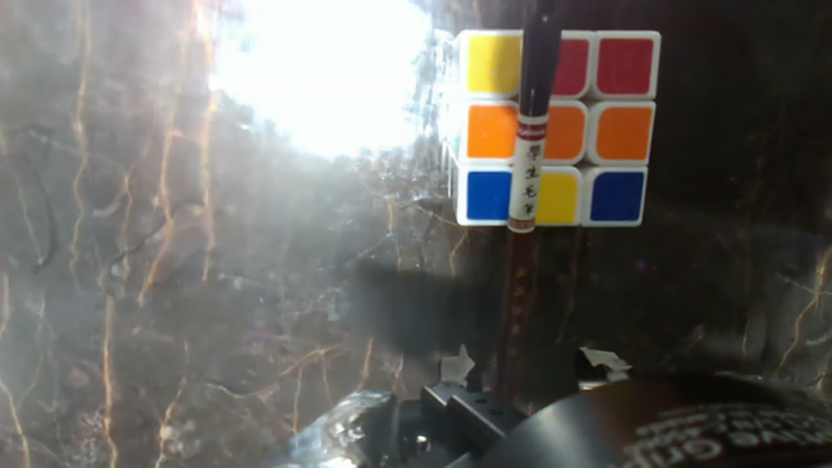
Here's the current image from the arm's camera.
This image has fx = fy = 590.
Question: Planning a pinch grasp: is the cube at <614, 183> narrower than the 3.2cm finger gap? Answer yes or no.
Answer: yes

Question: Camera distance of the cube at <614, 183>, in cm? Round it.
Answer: 17cm

